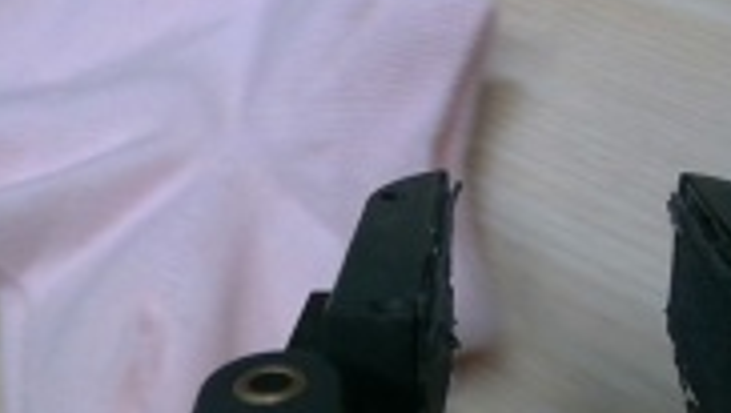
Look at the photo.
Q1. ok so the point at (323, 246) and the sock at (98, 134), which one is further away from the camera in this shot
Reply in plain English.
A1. The sock at (98, 134) is the farther one.

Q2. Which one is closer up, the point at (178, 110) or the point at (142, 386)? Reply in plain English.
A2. It's the point at (142, 386).

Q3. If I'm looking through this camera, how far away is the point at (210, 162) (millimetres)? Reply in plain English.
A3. About 158 mm.

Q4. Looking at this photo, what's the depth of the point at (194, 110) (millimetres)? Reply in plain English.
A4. I'd say 167 mm.

